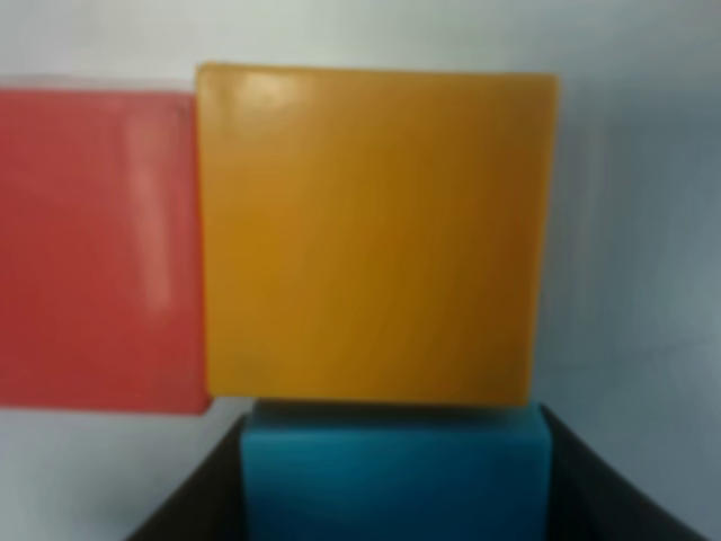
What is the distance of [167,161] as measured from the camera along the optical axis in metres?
0.08

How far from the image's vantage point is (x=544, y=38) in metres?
0.11

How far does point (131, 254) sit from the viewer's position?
8.5 cm

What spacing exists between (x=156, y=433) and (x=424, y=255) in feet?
0.18

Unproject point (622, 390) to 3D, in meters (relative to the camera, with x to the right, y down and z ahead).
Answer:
(0.049, 0.022, 0.130)

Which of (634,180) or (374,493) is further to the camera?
(634,180)

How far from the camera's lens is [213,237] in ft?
0.27

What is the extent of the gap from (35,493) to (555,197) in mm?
115

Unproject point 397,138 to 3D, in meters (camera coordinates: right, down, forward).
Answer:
(0.004, -0.015, 0.078)

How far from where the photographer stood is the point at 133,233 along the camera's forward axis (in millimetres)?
84

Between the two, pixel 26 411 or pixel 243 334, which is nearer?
pixel 243 334

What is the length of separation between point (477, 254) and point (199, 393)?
4.0 centimetres

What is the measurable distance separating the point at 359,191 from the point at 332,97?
0.01 m

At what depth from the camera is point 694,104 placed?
114 mm

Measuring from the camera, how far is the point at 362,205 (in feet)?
0.26

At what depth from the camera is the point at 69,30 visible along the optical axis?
111 mm

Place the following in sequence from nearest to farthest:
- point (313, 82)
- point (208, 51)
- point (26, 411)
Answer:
point (313, 82) < point (208, 51) < point (26, 411)

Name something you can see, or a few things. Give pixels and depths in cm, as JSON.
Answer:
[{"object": "blue cube", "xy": [394, 475], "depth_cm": 9.2}]
